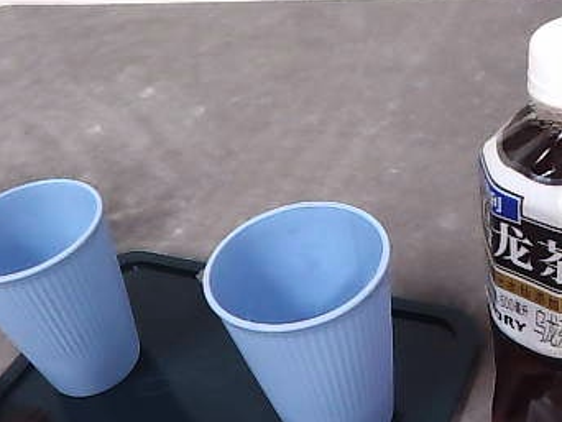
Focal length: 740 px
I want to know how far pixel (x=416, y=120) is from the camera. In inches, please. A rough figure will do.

around 23 inches

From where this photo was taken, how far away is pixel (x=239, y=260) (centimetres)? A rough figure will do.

around 34 centimetres

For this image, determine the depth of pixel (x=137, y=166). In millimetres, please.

around 614 millimetres

